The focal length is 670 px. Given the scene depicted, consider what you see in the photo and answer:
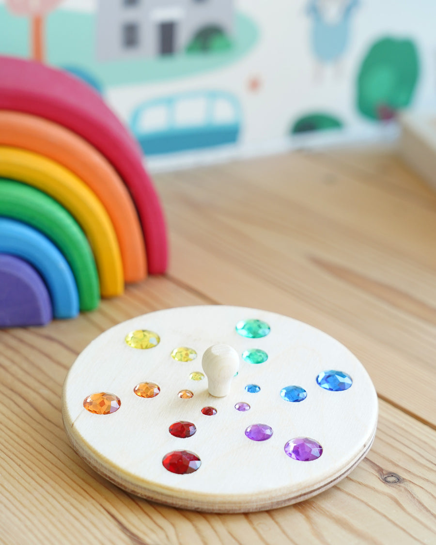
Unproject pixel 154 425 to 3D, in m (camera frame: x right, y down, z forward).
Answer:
(-0.04, 0.10, 0.42)

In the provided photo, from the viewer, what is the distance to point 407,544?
0.38m

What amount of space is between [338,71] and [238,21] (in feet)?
0.64

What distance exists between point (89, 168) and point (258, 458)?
0.31 metres

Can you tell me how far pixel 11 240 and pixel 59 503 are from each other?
24cm

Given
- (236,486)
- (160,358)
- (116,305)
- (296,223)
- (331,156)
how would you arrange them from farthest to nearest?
(331,156)
(296,223)
(116,305)
(160,358)
(236,486)

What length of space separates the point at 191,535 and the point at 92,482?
0.25ft

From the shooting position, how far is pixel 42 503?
40 cm

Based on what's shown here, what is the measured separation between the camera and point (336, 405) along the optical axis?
17.4 inches

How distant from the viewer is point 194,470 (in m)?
0.39

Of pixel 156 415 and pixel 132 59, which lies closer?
pixel 156 415

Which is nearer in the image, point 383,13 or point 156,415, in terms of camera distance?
point 156,415

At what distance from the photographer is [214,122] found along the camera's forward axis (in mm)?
936

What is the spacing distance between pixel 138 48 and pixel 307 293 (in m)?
0.40

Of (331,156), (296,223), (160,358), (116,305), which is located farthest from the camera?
(331,156)

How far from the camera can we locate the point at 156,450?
40 cm

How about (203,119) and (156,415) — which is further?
(203,119)

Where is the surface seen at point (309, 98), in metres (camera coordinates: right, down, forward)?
(0.14, -0.26, 1.00)

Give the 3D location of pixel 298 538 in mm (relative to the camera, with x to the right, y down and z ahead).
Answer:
(46, 150, 379)

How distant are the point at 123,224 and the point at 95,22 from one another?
1.05 ft

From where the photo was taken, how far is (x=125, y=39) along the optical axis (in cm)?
83

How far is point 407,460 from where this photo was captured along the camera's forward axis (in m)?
0.44

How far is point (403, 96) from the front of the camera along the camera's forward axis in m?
1.08
